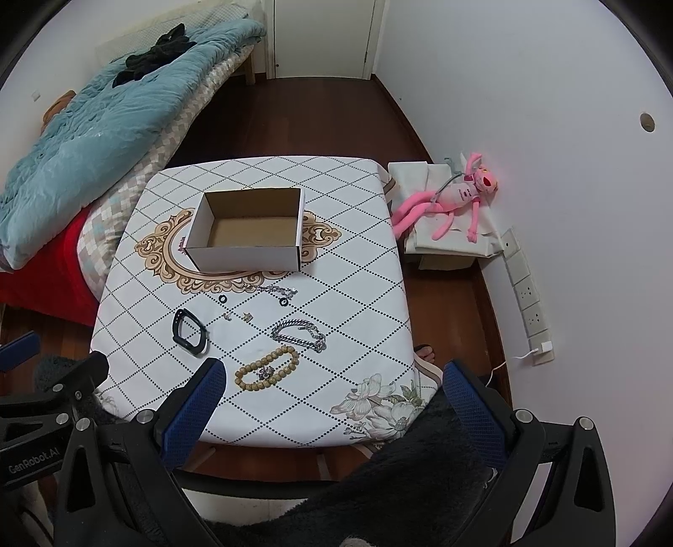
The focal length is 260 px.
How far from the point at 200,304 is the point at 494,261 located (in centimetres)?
90.0

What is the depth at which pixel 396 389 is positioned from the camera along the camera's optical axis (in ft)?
1.14

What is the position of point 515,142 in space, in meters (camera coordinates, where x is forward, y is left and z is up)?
(0.582, -0.577, 0.456)

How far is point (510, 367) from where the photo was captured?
0.71 m

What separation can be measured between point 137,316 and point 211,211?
23.5cm

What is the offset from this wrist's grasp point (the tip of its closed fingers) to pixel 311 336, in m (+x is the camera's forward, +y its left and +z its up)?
(0.244, 0.035, -0.037)

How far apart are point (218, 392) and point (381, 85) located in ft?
7.70

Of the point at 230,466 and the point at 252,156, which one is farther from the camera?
the point at 252,156

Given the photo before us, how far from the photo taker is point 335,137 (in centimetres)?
130.4

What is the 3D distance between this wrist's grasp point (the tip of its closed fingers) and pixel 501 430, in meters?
0.09

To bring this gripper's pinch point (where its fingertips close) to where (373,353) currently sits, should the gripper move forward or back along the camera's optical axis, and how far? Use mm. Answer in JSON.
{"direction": "forward", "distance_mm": 239}

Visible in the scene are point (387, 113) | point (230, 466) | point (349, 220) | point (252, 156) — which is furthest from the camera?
point (387, 113)

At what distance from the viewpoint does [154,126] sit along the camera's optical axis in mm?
488

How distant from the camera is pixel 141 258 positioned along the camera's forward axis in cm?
40.1

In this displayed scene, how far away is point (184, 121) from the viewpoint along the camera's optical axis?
25.87 inches

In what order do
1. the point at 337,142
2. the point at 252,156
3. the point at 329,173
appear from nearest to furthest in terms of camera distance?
the point at 329,173, the point at 252,156, the point at 337,142

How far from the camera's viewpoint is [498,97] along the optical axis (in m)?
0.58

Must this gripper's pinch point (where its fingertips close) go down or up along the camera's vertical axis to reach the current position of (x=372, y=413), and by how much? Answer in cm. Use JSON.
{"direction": "down", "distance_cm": 14.2}

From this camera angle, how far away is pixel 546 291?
56.1cm

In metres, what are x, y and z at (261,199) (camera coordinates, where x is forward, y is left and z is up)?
(0.420, 0.126, 0.150)

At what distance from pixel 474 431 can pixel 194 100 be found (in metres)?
1.17

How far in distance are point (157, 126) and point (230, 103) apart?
1348mm

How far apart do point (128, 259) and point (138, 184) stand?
25.4 centimetres

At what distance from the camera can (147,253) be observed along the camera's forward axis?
1.336 feet

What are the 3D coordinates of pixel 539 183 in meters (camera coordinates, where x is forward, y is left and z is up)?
(0.532, -0.592, 0.296)

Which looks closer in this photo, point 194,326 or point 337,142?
point 194,326

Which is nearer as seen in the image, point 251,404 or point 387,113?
point 251,404
